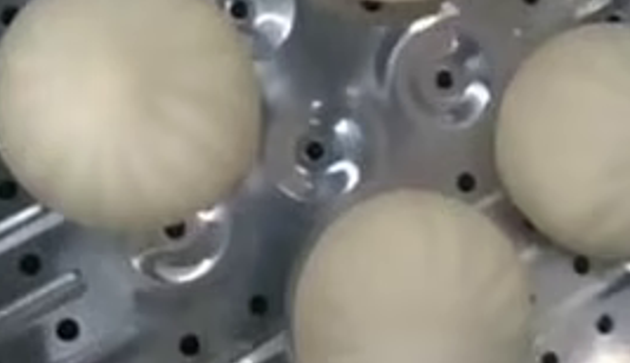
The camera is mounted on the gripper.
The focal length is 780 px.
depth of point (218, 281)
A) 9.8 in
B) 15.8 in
A
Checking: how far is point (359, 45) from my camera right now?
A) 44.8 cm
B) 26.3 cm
B
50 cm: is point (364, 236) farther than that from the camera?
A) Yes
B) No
B
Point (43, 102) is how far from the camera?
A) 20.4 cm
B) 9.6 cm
A
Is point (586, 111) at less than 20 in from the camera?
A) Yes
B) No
A
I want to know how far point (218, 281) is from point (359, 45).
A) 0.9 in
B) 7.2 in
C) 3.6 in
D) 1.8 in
C
